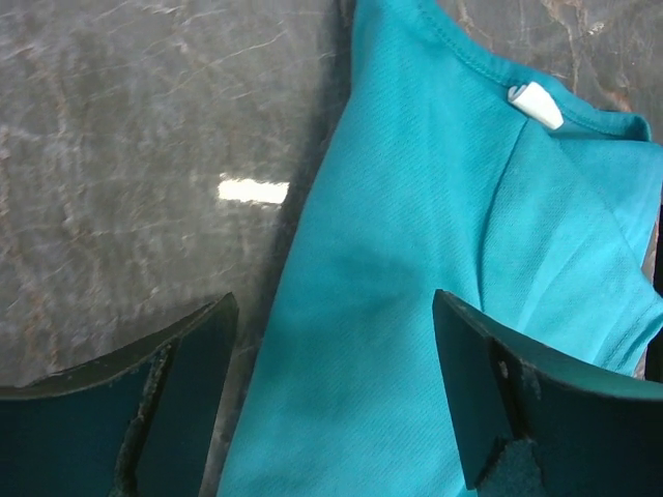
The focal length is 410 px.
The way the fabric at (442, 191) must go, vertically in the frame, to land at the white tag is up.
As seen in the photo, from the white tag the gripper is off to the left.
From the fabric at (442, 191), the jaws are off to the left as seen in the photo.
